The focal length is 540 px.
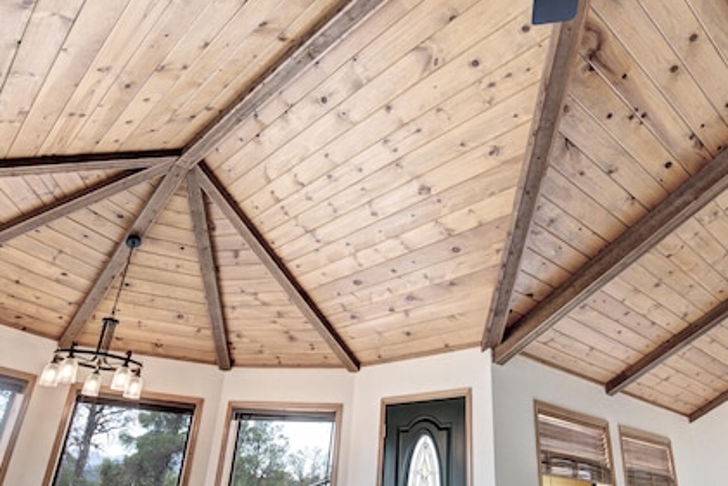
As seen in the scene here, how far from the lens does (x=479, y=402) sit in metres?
3.89

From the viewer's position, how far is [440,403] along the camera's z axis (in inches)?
162

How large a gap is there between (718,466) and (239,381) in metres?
5.18

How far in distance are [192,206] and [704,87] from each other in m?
3.06

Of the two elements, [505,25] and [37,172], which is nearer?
[505,25]

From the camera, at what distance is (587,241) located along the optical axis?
11.6 feet

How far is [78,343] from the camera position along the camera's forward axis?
4.52 meters

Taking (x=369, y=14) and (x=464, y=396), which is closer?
(x=369, y=14)

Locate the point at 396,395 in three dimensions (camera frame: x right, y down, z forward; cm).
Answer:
(27, 124, 441)

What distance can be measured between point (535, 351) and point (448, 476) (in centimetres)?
117

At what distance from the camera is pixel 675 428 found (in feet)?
19.3

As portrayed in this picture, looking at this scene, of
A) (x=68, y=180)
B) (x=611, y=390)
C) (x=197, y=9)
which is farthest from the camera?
(x=611, y=390)

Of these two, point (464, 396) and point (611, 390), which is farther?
point (611, 390)

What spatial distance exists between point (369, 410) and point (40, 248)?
110 inches

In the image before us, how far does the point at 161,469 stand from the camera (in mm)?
4513

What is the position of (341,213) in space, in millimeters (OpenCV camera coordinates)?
(-150, -195, 3519)

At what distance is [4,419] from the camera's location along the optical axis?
13.4 ft

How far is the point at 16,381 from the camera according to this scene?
4.18m

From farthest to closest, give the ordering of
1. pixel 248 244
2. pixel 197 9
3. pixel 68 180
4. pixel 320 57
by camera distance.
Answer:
pixel 248 244 > pixel 68 180 > pixel 320 57 > pixel 197 9

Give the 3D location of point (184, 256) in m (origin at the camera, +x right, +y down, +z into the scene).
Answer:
(-1.35, 0.10, 4.01)

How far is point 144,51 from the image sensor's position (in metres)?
2.22

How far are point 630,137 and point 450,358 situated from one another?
81.8 inches

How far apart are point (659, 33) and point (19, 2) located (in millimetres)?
2700
